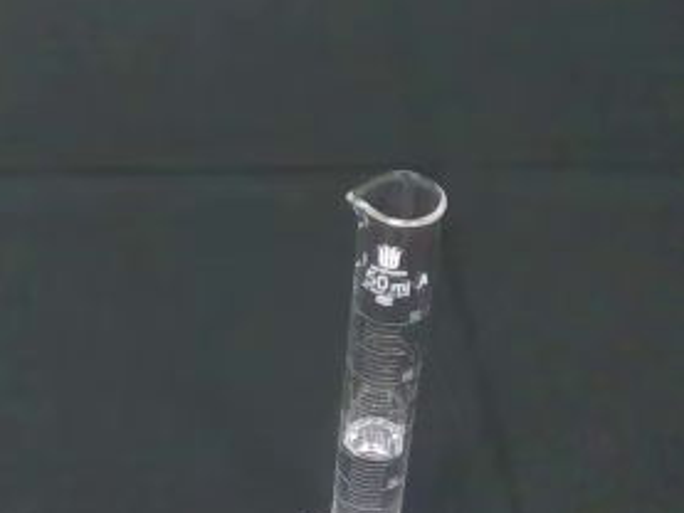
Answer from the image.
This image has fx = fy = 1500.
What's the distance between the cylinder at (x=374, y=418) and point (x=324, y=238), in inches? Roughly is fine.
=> Roughly 10 in
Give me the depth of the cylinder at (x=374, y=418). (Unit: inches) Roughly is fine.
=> Roughly 21 in
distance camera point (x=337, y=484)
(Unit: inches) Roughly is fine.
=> Roughly 22 in
